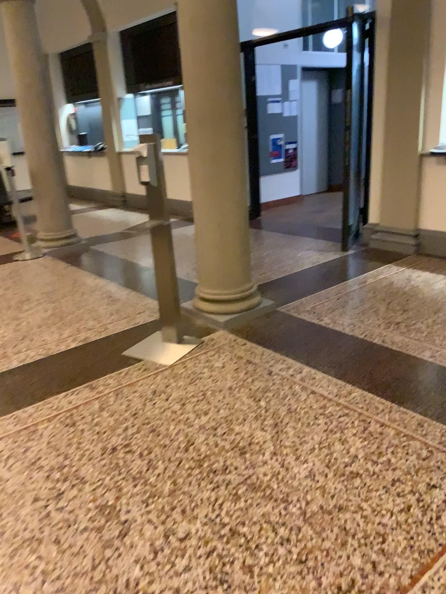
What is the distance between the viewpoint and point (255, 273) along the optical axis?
14.7 feet

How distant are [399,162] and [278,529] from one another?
4.01m

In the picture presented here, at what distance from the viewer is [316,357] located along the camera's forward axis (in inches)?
119

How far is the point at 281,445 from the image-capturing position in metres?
2.23

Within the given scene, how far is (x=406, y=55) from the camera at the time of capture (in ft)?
15.1

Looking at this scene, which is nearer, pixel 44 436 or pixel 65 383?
pixel 44 436

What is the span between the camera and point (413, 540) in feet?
5.53

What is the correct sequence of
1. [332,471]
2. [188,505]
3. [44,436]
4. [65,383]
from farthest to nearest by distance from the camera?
[65,383], [44,436], [332,471], [188,505]

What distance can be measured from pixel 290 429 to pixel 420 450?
57 centimetres

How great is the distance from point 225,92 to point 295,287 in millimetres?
1705

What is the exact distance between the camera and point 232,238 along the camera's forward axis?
11.4 feet

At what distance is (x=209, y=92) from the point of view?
3.19m

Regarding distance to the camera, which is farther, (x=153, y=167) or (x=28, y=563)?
(x=153, y=167)

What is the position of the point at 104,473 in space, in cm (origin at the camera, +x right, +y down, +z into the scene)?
(-50, 78, 212)

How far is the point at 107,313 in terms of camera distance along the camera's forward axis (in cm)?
393

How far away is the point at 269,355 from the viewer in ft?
10.1

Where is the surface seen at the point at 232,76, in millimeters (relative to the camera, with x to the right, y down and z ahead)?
(66, -1369, 3162)

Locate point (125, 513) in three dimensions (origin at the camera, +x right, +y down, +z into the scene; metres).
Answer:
(-0.37, 0.85, 1.89)

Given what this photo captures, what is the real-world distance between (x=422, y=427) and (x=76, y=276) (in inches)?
145

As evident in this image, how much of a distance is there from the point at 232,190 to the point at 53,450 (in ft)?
6.44

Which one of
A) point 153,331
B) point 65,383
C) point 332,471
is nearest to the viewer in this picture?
point 332,471

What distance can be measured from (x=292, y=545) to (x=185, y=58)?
9.23 feet
